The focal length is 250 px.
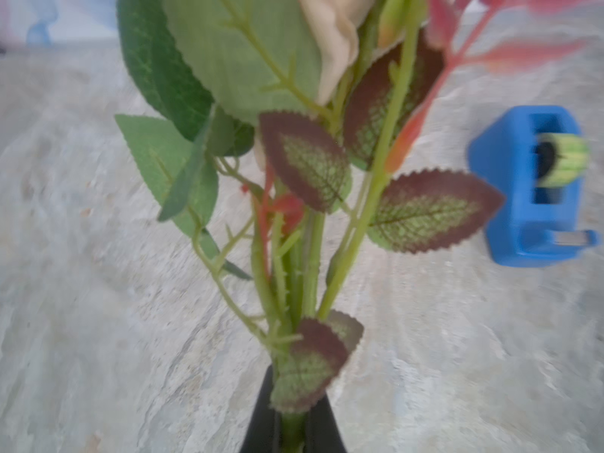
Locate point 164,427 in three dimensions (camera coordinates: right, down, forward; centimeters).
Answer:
(-10.5, 14.4, 18.7)

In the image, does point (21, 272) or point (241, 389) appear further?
point (21, 272)

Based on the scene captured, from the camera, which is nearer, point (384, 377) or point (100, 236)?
point (384, 377)

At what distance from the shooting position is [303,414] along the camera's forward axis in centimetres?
6.8

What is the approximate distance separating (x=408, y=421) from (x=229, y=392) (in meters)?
0.137

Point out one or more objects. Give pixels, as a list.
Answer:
- bouquet (306, 165)

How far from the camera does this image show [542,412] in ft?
0.630

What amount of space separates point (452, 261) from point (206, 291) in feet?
0.700

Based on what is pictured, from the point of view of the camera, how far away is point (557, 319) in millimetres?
210

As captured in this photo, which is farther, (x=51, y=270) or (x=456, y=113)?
(x=456, y=113)

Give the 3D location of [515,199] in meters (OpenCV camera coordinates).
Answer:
(0.165, -0.019, 0.204)

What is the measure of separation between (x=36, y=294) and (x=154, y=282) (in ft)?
0.352

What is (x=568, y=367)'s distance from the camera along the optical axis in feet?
0.658

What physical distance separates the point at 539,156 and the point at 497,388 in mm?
167

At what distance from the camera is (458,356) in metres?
0.202

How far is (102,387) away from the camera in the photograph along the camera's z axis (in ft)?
0.639

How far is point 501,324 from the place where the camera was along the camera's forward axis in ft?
0.686

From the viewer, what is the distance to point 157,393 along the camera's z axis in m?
0.194
